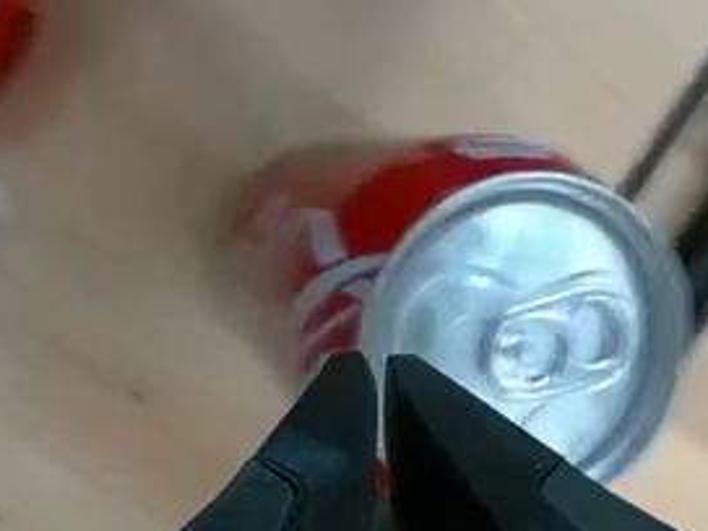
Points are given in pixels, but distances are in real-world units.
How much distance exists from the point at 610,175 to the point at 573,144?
1.6 centimetres

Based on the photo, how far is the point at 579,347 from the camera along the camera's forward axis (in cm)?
12.9

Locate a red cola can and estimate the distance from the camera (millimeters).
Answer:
(514, 337), 125 millimeters

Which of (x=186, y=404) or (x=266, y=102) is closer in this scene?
(x=266, y=102)

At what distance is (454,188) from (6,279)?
7.42 inches

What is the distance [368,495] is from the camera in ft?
0.233

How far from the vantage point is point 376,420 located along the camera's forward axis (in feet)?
0.285

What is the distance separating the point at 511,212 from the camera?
12.4 cm

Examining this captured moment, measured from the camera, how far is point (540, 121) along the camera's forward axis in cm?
26.1

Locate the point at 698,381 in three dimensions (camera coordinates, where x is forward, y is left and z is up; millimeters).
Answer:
(342, -136, -46)

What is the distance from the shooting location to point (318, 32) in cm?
23.7

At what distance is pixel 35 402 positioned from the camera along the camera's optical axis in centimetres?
27.3

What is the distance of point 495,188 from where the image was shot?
122 mm

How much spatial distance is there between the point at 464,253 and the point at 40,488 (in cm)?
20.9

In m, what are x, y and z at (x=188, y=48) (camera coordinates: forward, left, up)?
(0.228, 0.045, 0.059)

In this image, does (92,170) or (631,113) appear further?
(631,113)

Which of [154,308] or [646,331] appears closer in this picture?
[646,331]

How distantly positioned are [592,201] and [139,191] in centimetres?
14.0
